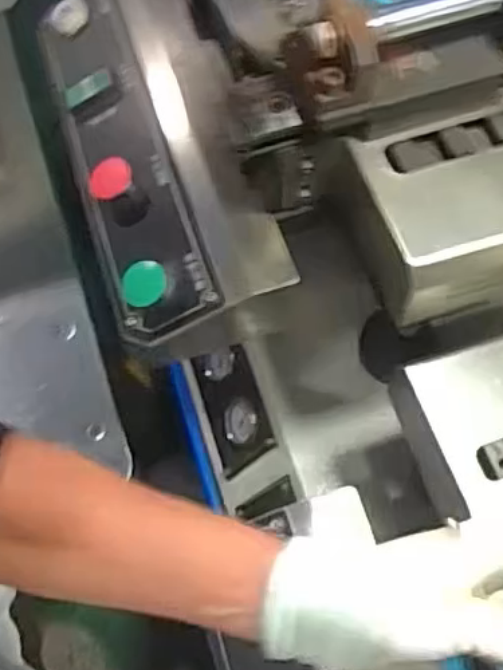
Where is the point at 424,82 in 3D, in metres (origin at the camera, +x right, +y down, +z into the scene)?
(0.124, -0.182, 0.535)

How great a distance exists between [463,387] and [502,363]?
0.125 ft

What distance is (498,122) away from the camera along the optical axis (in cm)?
58.2

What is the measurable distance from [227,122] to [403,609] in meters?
0.345

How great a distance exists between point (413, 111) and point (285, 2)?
0.479ft

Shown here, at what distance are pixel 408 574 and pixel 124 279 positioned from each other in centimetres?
35.3

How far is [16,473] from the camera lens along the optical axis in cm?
41.2

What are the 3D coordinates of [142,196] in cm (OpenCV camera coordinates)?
(-9.8, -12.5, 66.9)

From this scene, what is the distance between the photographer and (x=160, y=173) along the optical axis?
2.183 ft

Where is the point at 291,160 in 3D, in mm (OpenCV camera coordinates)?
(31, -135, 574)

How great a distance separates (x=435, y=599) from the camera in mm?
381

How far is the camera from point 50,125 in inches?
43.94

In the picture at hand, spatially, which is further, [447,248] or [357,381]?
[357,381]

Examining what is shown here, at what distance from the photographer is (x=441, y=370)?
0.603m

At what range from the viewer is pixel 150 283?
0.631 m

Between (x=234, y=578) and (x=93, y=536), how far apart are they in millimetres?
77

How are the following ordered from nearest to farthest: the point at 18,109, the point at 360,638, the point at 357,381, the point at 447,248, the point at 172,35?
the point at 360,638
the point at 447,248
the point at 172,35
the point at 357,381
the point at 18,109

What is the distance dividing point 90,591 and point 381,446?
1.431 ft

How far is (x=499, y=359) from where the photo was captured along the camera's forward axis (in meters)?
0.605

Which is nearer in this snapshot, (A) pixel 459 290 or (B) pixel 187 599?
(B) pixel 187 599

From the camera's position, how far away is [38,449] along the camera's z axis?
0.419 metres

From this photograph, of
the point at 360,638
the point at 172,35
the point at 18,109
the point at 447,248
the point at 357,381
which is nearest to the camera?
the point at 360,638

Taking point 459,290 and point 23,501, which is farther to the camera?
point 459,290
